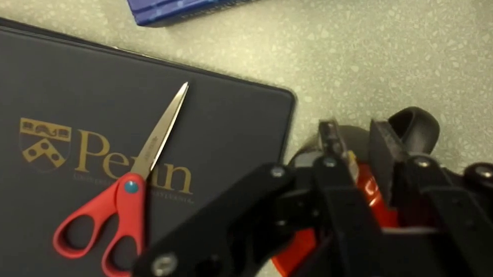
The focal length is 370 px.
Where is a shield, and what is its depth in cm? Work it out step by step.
Location: (45, 137)
Edges: (19, 142), (69, 152)
Span in the image = sqrt((69 - 19)**2 + (152 - 142)**2) = 51 px
Actual span ~ 3.6 cm
Depth = focal length * actual span / span in the image = 370 * 3.6 / 51 = 26.1 cm
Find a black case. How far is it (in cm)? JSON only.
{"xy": [74, 94], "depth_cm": 26.0}
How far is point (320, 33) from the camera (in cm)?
25.1
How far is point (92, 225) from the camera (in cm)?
28.8
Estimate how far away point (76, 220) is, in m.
0.29
